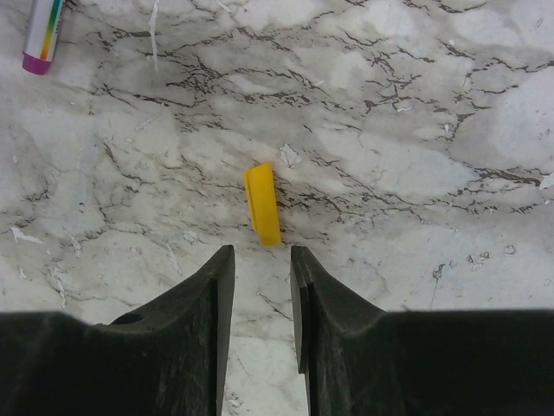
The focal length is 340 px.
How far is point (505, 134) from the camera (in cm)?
15.2
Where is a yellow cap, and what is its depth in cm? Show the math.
Position in the image: (258, 178)
Endpoints: (257, 166), (267, 245)
Size in pixels = sqrt((267 - 257)^2 + (245 - 166)^2) = 80 px
Physical size: about 4.0 cm
Depth = focal length * physical size / size in pixels = 340 * 4.0 / 80 = 17.0 cm
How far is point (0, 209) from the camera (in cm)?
18.6
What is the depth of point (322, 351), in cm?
7.3
